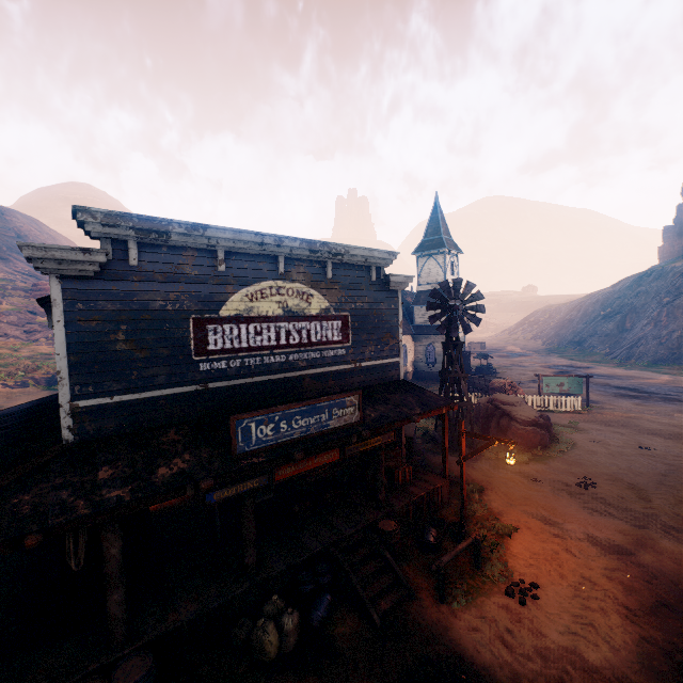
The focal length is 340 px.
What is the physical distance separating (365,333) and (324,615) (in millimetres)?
7690

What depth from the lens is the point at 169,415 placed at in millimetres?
7992

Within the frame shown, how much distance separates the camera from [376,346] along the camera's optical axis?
1215 cm

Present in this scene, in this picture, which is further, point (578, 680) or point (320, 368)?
point (320, 368)

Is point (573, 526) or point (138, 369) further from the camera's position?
point (573, 526)

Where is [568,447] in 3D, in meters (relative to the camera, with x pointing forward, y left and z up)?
(16.73, -11.11, -5.20)

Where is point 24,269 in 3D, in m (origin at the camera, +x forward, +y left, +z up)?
(53.19, 49.45, 11.22)

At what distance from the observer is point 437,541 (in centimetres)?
976

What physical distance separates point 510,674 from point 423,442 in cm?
1240

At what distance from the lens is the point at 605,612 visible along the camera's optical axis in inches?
295

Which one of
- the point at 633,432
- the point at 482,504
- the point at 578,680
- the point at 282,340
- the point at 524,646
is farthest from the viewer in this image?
the point at 633,432

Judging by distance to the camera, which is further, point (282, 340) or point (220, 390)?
point (282, 340)

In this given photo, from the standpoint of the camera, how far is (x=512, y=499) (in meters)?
12.1

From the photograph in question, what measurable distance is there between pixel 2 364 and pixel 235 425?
1425 inches

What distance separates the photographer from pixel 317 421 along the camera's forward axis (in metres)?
8.21

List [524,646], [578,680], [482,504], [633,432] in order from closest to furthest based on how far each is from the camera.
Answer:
[578,680] < [524,646] < [482,504] < [633,432]

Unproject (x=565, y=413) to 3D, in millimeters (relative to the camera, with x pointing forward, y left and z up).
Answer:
(22453, -14700, -4736)

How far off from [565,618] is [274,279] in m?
10.5

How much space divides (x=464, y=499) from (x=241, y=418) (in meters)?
7.61

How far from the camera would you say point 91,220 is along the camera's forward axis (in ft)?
22.2

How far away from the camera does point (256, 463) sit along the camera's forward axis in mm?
6969

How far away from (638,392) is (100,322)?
3589 cm

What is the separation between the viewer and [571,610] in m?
7.55
